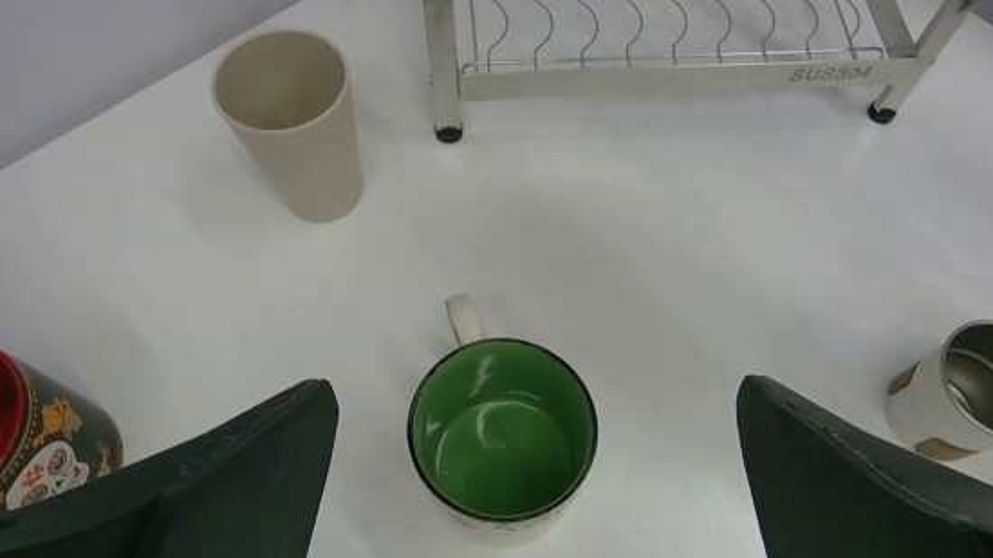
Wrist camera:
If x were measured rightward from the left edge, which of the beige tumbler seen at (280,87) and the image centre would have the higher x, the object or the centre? the centre
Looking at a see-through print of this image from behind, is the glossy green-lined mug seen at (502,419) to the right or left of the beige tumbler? left
